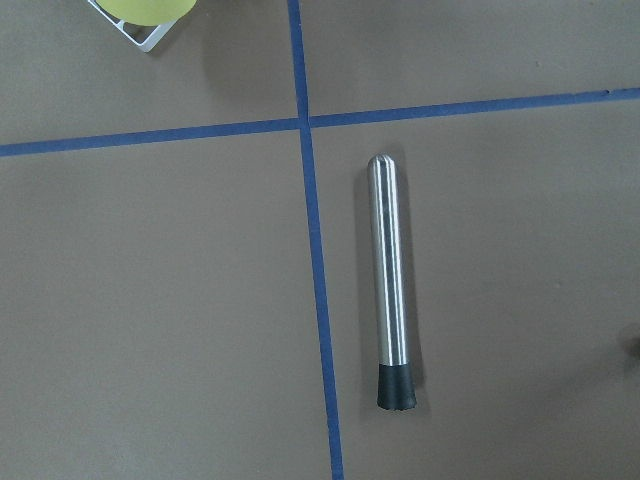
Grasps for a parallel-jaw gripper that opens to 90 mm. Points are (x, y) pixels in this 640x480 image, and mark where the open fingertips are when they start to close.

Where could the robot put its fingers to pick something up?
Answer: [[360, 280], [415, 278]]

